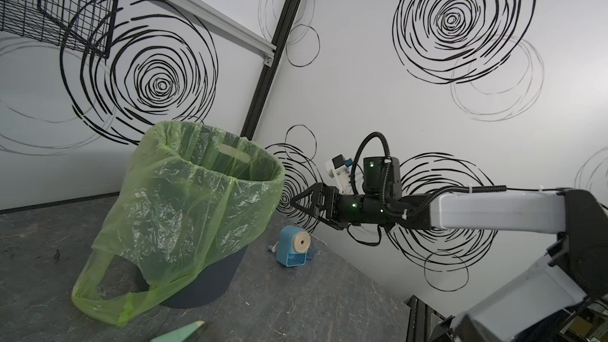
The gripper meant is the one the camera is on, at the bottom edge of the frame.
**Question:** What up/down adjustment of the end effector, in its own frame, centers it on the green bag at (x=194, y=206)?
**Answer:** 7.8 cm down.

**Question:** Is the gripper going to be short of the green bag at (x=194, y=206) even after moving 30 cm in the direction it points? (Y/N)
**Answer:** N.

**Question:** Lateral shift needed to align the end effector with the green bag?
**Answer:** 18.2 cm to the left.

